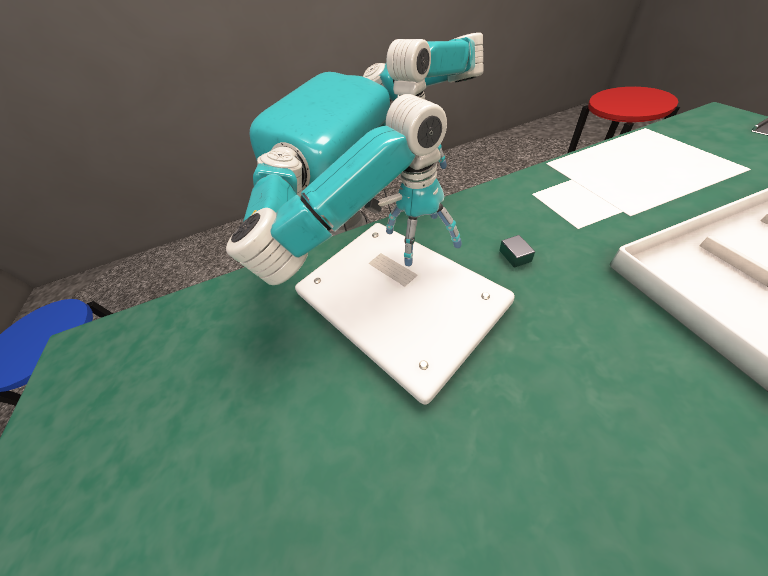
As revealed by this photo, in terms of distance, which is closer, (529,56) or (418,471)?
(418,471)

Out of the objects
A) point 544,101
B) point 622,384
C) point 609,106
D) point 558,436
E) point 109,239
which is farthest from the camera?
point 544,101

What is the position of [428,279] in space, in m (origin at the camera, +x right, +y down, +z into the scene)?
(0.091, -0.017, 0.590)

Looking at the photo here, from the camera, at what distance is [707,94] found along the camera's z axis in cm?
196.1

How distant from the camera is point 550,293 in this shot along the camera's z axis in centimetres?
56.6

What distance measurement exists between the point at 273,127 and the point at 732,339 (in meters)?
0.959

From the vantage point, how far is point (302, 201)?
409 mm

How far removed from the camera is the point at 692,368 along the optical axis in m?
0.445

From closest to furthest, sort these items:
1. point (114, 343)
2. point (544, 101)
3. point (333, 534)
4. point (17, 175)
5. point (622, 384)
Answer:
point (333, 534) < point (622, 384) < point (114, 343) < point (17, 175) < point (544, 101)

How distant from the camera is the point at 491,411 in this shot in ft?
1.479

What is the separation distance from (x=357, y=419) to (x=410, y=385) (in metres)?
0.105

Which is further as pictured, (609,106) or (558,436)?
(609,106)

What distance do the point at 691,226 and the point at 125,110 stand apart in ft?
8.039

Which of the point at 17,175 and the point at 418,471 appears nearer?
the point at 418,471

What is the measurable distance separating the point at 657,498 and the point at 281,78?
2263 mm

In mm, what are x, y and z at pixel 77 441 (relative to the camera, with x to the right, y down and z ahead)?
(-556, 279, 526)

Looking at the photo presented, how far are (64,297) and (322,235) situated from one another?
2629 millimetres

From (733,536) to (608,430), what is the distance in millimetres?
140

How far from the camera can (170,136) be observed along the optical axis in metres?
1.757

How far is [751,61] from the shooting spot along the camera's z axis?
1732 millimetres

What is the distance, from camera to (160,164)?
1.840 m

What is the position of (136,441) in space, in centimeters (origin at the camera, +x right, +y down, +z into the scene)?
(-43.5, 27.0, 50.9)

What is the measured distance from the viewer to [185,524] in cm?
42.0
